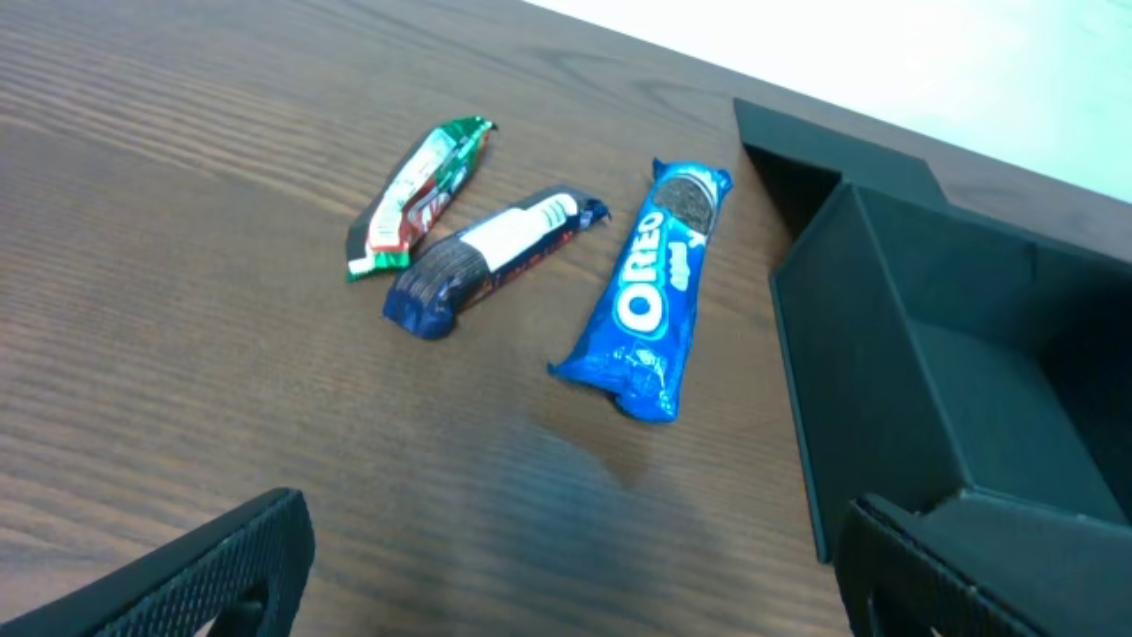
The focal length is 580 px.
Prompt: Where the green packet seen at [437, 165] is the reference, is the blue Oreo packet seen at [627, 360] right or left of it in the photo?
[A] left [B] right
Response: [B] right

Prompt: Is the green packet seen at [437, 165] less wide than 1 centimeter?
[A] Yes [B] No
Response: [B] No

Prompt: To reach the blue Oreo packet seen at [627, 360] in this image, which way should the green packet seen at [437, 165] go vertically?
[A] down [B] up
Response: [A] down

